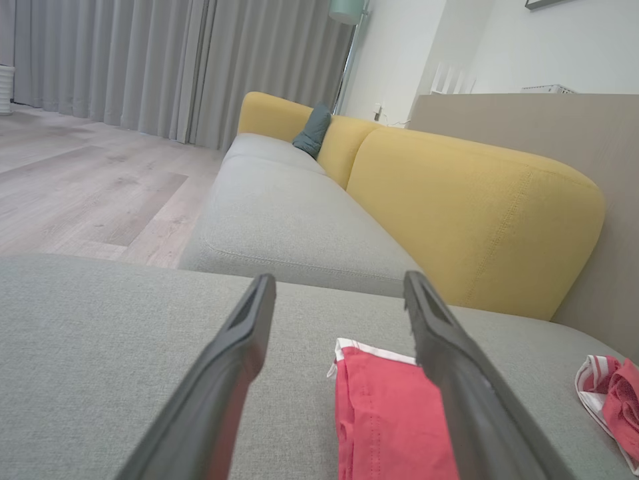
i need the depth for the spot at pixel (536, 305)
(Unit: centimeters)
75.0 centimeters.
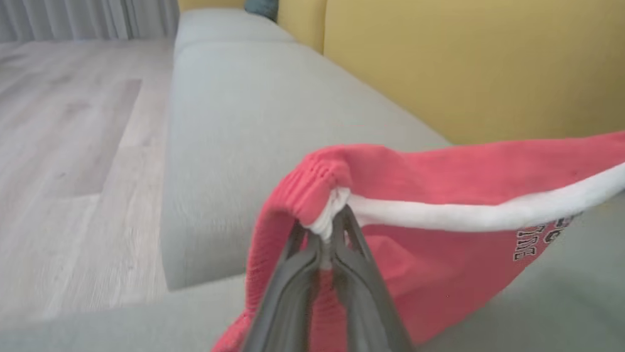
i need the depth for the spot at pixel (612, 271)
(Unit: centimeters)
29.6 centimeters.
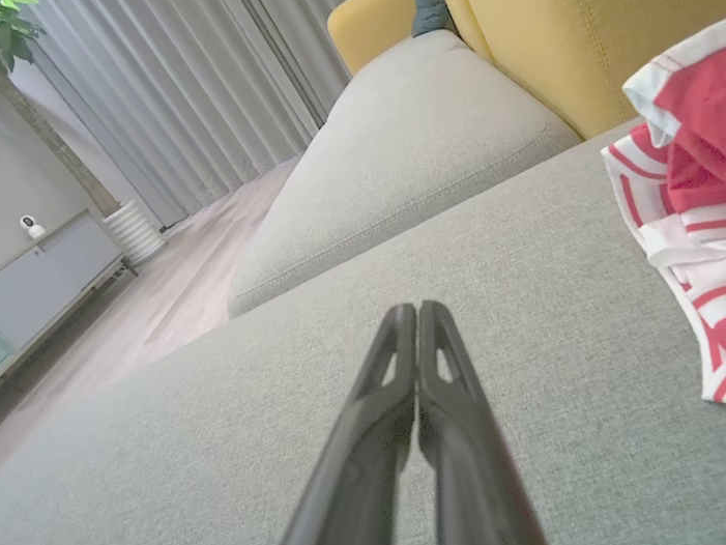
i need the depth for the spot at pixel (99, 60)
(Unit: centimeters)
382.7 centimeters.
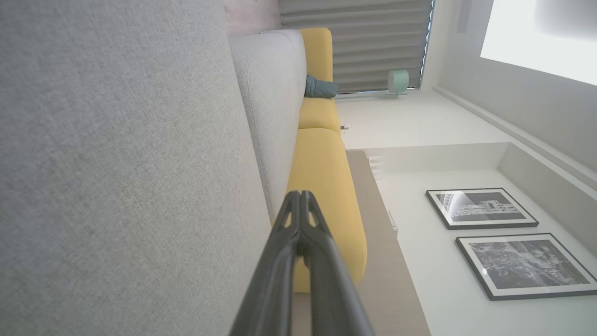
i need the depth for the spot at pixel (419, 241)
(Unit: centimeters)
149.8 centimeters.
